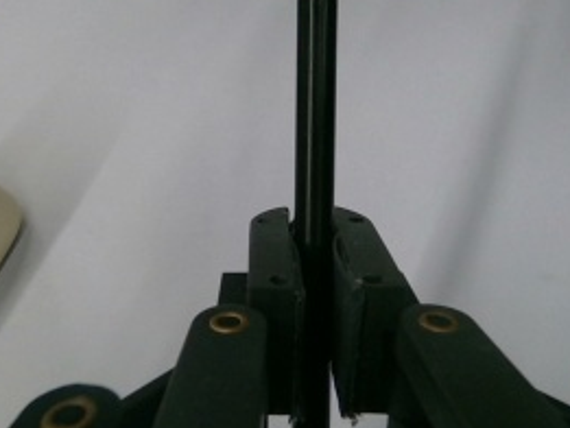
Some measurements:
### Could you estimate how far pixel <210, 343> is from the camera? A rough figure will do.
0.07 m

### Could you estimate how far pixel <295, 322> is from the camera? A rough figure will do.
0.08 m

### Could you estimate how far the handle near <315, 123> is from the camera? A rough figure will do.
0.09 m

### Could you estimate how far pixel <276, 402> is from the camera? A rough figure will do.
0.08 m

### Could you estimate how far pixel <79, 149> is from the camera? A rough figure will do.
0.26 m

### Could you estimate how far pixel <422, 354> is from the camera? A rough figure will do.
0.06 m

